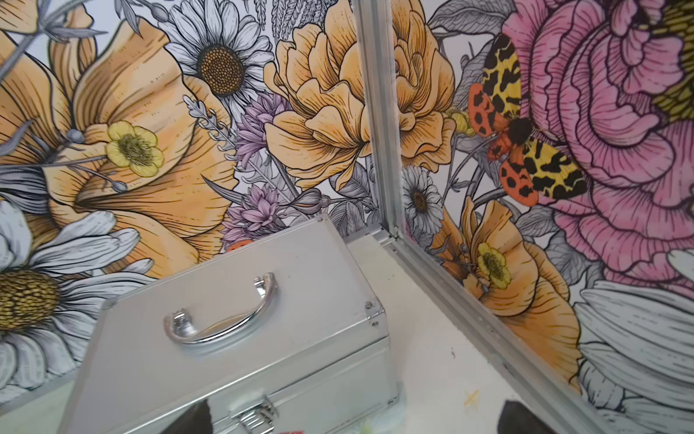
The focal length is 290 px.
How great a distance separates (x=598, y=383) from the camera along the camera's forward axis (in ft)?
0.971

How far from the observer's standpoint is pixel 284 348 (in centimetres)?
21.5

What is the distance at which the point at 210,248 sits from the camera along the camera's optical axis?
0.478 metres

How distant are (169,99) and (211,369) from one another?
310 mm

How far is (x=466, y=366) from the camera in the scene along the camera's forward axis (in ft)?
1.085

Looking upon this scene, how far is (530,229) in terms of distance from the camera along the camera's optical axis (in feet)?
1.043

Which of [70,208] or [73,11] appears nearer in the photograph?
[73,11]

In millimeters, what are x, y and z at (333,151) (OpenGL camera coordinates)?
(-22, 97, -498)

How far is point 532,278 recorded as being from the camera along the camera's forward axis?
0.336m

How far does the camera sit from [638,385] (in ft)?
0.844

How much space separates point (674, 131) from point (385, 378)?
272 mm

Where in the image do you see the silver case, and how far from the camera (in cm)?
[226, 336], 23.0 cm

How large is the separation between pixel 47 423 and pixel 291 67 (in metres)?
0.557

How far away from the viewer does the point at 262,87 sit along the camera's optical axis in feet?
1.362

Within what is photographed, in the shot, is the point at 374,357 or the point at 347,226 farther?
the point at 347,226

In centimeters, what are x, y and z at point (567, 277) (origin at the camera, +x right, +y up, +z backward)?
(22.8, -5.9, -29.2)

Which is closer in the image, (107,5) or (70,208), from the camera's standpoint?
(107,5)

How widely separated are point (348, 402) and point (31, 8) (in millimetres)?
458
